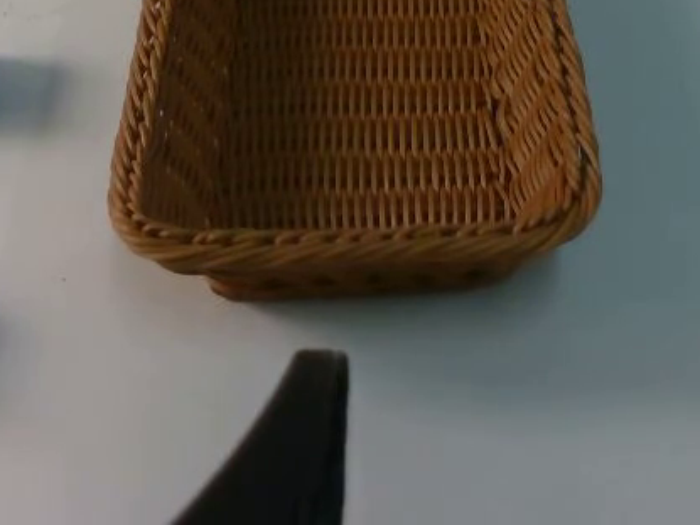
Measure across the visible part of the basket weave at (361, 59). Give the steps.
Real size ≈ 19.8 cm
Edge pixels: (132, 63), (579, 57)
Apparent size = √((579 − 132)² + (63 − 57)²) = 447 px
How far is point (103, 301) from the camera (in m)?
0.453
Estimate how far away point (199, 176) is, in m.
0.472
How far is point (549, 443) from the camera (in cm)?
40.8
